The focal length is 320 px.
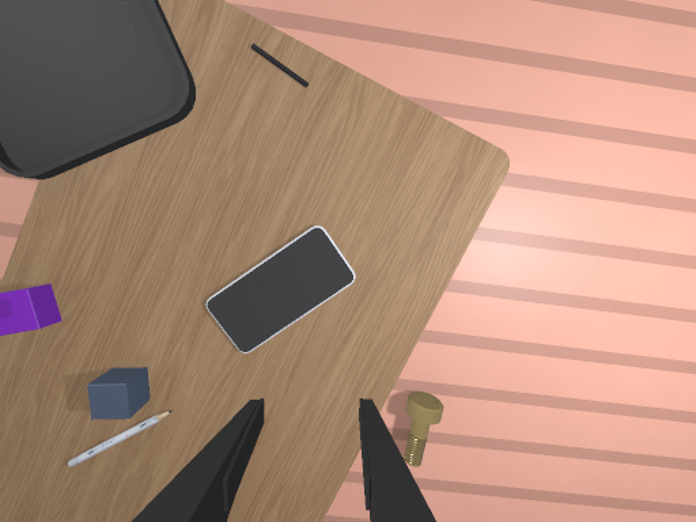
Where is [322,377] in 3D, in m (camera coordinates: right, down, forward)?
(-0.028, 0.129, 0.353)

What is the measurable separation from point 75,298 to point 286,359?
230 millimetres

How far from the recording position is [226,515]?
8.0 centimetres

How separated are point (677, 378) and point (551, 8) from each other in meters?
0.43

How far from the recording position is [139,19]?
0.30 metres

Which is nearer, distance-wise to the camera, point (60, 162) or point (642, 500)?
point (60, 162)

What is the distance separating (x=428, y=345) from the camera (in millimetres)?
352

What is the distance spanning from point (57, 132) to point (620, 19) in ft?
1.86

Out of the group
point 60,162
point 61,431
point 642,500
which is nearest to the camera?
point 60,162

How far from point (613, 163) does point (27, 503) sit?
74.8 centimetres

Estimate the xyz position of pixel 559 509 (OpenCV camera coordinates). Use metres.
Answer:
(0.254, 0.299, 0.382)

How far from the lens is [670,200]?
33.9 cm

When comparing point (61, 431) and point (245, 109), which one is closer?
point (245, 109)

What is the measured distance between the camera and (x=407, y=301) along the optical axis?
345 millimetres

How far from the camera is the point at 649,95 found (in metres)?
0.33

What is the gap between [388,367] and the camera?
35.4 centimetres

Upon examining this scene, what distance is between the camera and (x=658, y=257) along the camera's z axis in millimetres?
347
